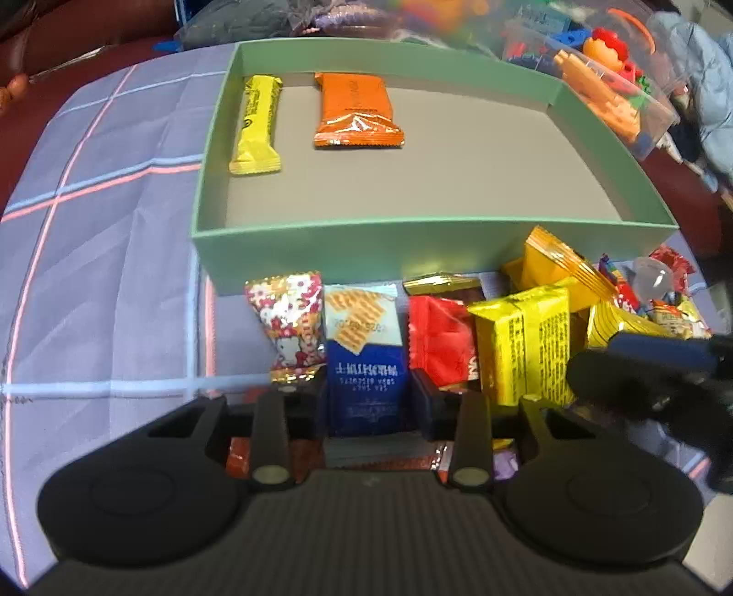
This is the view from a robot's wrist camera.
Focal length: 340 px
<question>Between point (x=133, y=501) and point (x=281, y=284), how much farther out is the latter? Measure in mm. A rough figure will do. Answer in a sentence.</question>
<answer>In this image, point (x=281, y=284) is behind point (x=133, y=501) by roughly 129 millimeters.</answer>
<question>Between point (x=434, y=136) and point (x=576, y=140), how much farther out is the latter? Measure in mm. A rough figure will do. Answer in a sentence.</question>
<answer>In this image, point (x=576, y=140) is behind point (x=434, y=136) by roughly 45 millimeters.</answer>
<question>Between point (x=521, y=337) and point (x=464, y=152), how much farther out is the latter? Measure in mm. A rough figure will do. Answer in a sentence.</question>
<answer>In this image, point (x=464, y=152) is behind point (x=521, y=337) by roughly 137 millimeters.</answer>
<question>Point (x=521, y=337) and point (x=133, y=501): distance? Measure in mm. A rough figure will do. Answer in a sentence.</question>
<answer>The straight-line distance between point (x=521, y=337) and point (x=133, y=501) is 149 millimeters.</answer>
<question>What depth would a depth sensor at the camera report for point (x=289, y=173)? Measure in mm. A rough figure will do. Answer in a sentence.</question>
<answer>The depth of point (x=289, y=173) is 232 millimeters.</answer>
